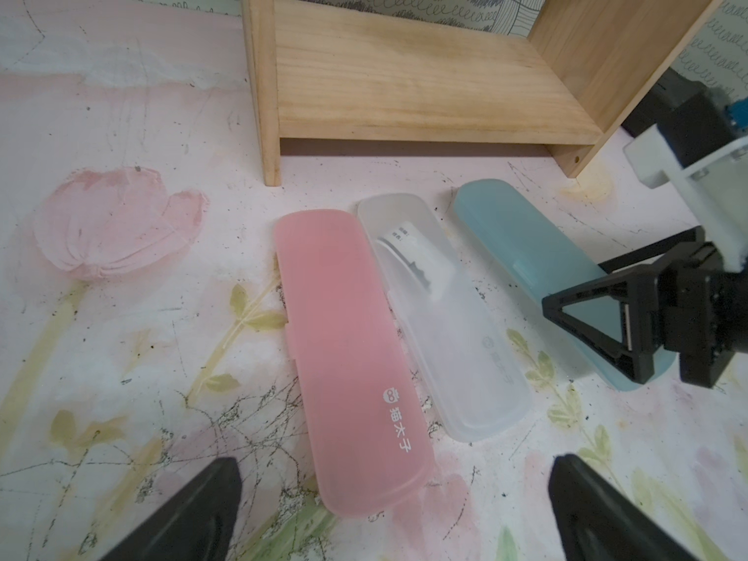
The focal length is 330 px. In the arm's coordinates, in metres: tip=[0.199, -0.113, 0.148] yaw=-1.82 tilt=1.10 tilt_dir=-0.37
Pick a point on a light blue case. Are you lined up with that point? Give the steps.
Light blue case: at (527, 244)
Spot straight below the gripper: (349, 505)
Gap right in the picture: about 0.139 m
Gap up in the picture: about 0.183 m
Picture right, in the arm's axes = (cos(yaw), sin(yaw)) = (cos(-1.82), sin(-1.82)) = (-0.247, -0.969)
Picture up, in the arm's axes = (-sin(yaw), cos(yaw)) = (0.969, -0.247)
Move = gap right * picture right + gap up * picture up = 0.139 * (-0.247, -0.969) + 0.183 * (0.969, -0.247) = (0.143, -0.180) m
Target = tip + move = (0.199, -0.113) + (0.143, -0.180) = (0.342, -0.293) m
Length of the move = sqrt(0.143^2 + (-0.180)^2) = 0.230 m
Lined up (within 0.02 m)? 0.230 >= 0.02, so no
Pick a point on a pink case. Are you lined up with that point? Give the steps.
Pink case: at (373, 456)
Spot straight below the gripper: (349, 505)
Gap right in the picture: about 0.012 m
Gap up in the picture: about 0.025 m
Picture right, in the arm's axes = (cos(yaw), sin(yaw)) = (cos(-1.82), sin(-1.82)) = (-0.247, -0.969)
Picture up, in the arm's axes = (-sin(yaw), cos(yaw)) = (0.969, -0.247)
Move = gap right * picture right + gap up * picture up = 0.012 * (-0.247, -0.969) + 0.025 * (0.969, -0.247) = (0.021, -0.018) m
Target = tip + move = (0.199, -0.113) + (0.021, -0.018) = (0.220, -0.131) m
Length of the move = sqrt(0.021^2 + (-0.018)^2) = 0.028 m
Lined up (within 0.02 m)? 0.028 >= 0.02, so no
